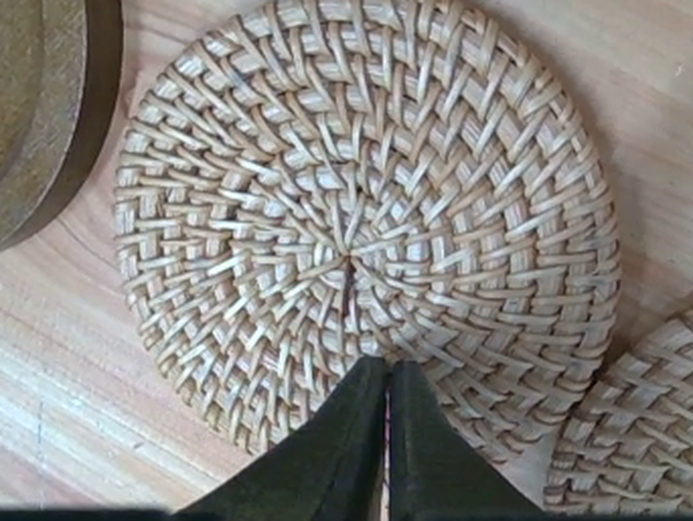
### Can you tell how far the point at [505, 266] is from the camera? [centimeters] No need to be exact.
Roughly 14 cm

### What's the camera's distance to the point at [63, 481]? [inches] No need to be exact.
Roughly 8 in

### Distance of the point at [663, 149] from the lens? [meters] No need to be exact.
Roughly 0.13 m

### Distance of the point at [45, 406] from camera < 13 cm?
No

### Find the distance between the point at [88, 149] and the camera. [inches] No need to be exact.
Roughly 6 in

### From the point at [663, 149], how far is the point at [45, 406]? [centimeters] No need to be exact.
Roughly 15 cm

